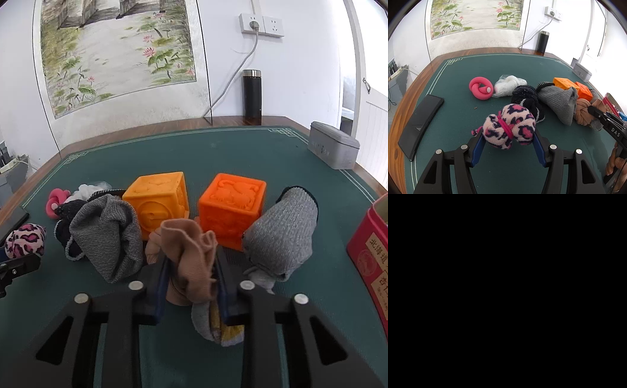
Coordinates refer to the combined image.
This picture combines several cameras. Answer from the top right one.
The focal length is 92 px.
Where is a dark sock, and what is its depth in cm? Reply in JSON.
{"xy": [527, 97], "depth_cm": 16.1}
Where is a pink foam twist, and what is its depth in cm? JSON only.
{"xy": [481, 88], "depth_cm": 18.9}
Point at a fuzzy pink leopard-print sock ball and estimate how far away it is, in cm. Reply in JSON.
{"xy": [509, 125], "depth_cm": 9.7}
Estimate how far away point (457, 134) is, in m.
0.136
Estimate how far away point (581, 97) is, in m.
0.198
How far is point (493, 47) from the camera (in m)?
0.555
